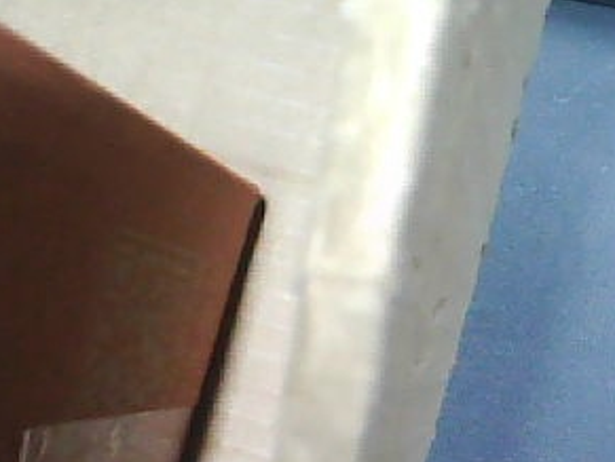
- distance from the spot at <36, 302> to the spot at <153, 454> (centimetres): 7.5
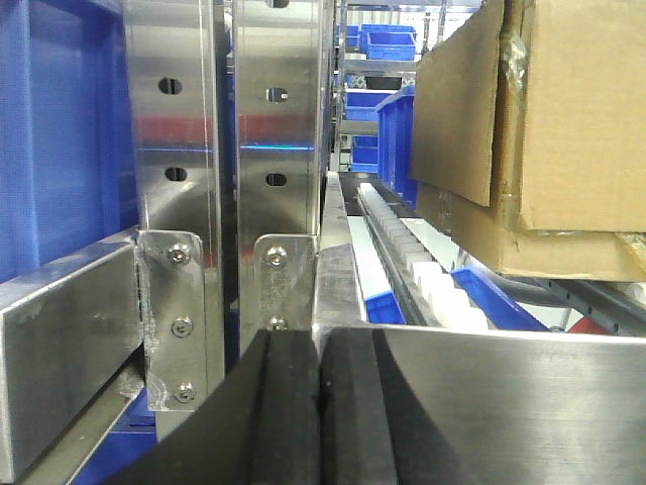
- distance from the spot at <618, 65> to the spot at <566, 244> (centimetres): 12.0
